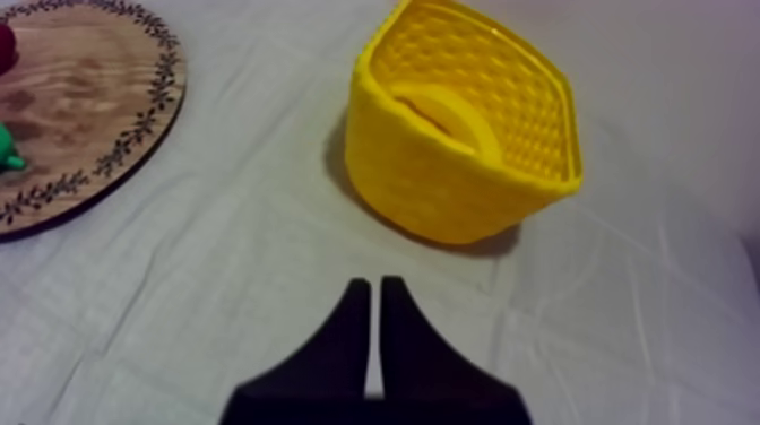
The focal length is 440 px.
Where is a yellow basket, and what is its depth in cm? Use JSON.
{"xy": [463, 154], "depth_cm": 25.2}
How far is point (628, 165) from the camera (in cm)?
55.8
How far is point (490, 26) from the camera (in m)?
0.394
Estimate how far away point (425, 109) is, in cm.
43.3
